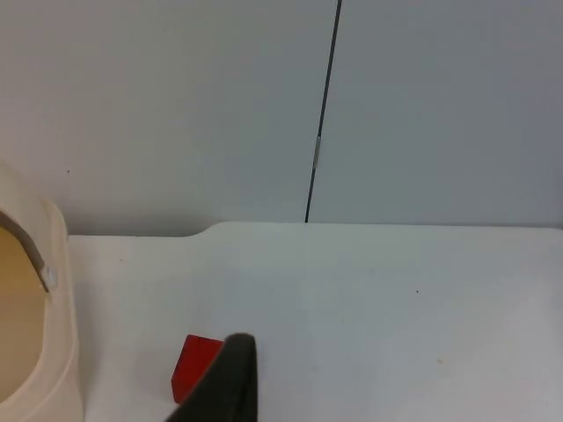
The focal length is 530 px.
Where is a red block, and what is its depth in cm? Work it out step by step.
Position in the image: (200, 351)
Edge pixels: (175, 400), (205, 338)
Size in the image = √((205 - 175)² + (400 - 338)²) = 69 px
Actual size ≈ 6.6 cm
Depth = focal length × actual size / size in the image = 530 × 6.6 / 69 = 50.7 cm
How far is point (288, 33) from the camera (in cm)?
52.6
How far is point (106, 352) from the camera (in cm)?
57.0
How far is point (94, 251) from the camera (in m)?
0.668
